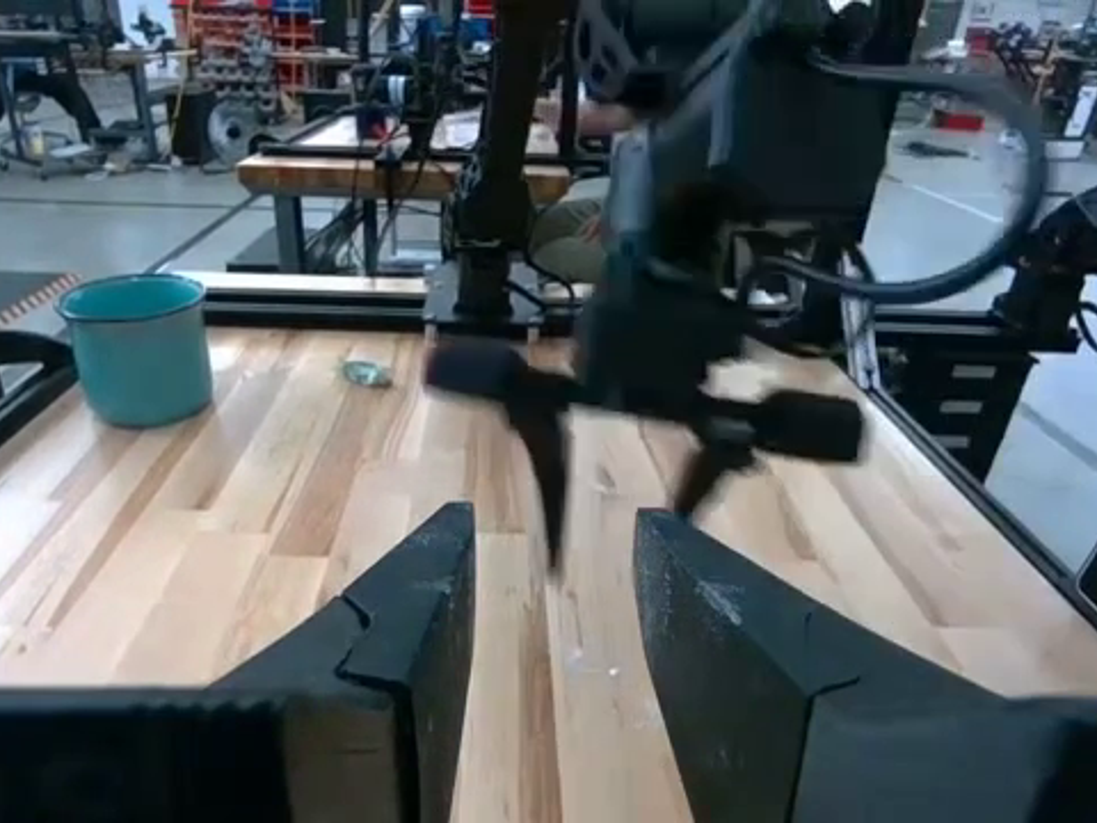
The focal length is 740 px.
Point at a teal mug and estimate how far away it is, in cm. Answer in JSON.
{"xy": [158, 353], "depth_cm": 57.2}
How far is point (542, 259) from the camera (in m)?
0.84
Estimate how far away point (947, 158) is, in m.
5.22
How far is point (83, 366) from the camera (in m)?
0.57
